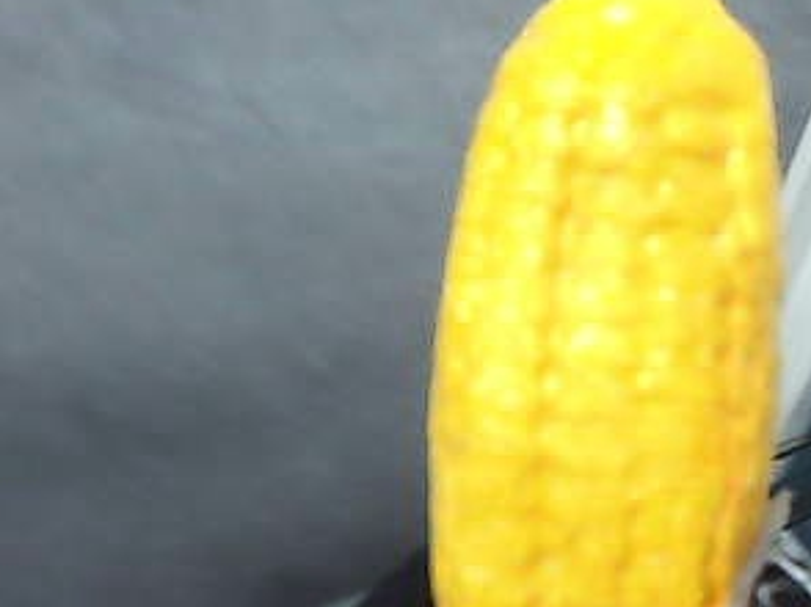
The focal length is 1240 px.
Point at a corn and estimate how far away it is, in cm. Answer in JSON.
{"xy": [611, 288], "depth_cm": 10.5}
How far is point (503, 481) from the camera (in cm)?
10.6
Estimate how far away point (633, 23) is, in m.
0.11
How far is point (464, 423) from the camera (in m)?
0.11
